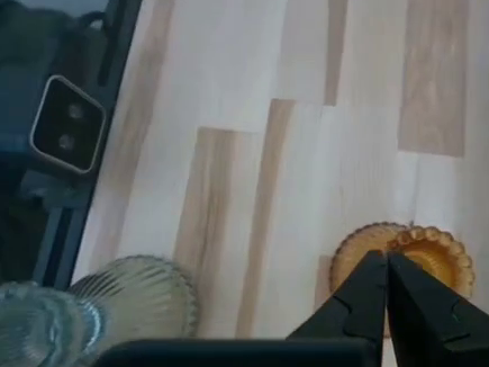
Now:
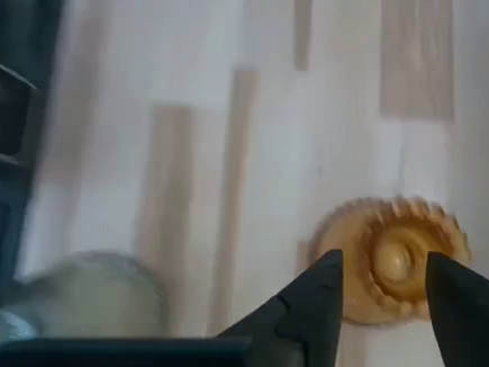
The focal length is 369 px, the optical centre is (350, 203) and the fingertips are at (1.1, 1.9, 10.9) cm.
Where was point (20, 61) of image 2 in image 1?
[93, 87]
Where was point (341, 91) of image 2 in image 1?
[364, 123]
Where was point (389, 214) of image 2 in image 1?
[406, 235]
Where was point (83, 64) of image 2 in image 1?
[143, 90]
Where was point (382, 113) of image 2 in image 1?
[400, 145]
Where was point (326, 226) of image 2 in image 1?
[345, 244]
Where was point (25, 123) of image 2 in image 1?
[95, 139]
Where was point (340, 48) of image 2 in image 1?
[365, 85]
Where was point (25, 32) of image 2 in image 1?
[98, 62]
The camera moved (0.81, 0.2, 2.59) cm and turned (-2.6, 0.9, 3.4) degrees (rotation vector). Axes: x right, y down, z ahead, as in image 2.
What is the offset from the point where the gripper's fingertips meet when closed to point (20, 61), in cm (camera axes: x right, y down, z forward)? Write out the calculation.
Same point in image 1: (93, 87)
Lens distortion: small
With the camera's turn undone = (93, 87) rotated by (2.6, -0.9, -3.4) degrees = (73, 83)
Parallax in x = 73 - 20 = 53 px
Pixels from centre = 73 - 350 = -277 px
Depth = (focal length * move right - pixels from centre * move ahead) / parallax = (369 * 0.81 - (-277) * 2.59) / 53 = (298.89 - (-717.43)) / 53 = 1016.32 / 53 = 19.2 cm
Right of the camera ≈ -17.3 cm
Down from the camera ≈ -7.5 cm
Offset = (right, down, depth) - fingertips = (-17.3, -7.5, 19.2) - (1.1, 1.9, 10.9) = (-18.4, -9.4, 8.3) cm
Between the fingers? no
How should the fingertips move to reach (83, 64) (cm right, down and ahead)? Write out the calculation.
Same point in image 1: (143, 90)
Lens distortion: small
With the camera's turn undone = (143, 90) rotated by (2.6, -0.9, -3.4) degrees = (125, 83)
Parallax in x = 125 - 83 = 42 px
Pixels from centre = 125 - 350 = -225 px
Depth = (focal length * move right - pixels from centre * move ahead) / parallax = (369 * 0.81 - (-225) * 2.59) / 42 = (298.89 - (-582.75)) / 42 = 881.64 / 42 = 21.0 cm
Right of the camera ≈ -15.4 cm
Down from the camera ≈ -8.0 cm
Offset = (right, down, depth) - fingertips = (-15.4, -8.0, 21.0) - (1.1, 1.9, 10.9) = (-16.5, -9.9, 10.1) cm
Between the fingers? no
